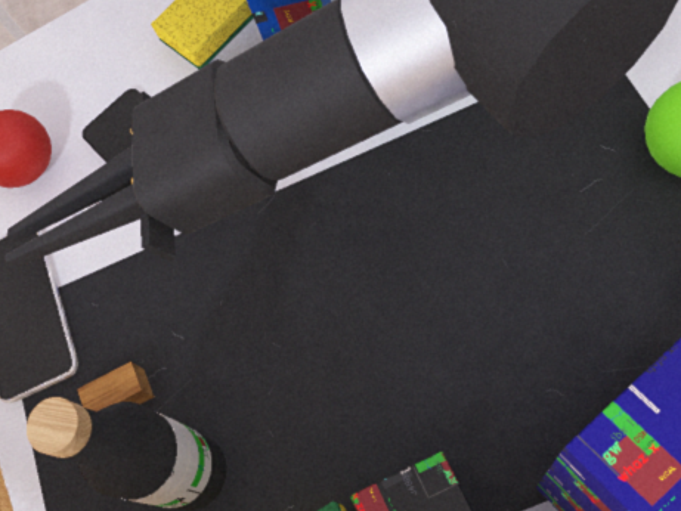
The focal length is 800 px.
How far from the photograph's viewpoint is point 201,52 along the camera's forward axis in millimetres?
757

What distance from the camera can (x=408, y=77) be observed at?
0.356 meters

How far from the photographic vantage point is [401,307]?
657 millimetres

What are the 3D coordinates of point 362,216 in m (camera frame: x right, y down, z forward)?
(0.019, -0.034, 0.692)

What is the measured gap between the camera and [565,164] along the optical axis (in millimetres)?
680

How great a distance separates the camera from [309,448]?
62.9 centimetres

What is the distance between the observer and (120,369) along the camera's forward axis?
0.646 meters

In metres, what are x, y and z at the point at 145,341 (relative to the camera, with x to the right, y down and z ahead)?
(-0.169, 0.075, 0.682)

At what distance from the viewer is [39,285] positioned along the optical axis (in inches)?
27.88

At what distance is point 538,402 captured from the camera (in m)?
0.615

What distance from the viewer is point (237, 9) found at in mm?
761
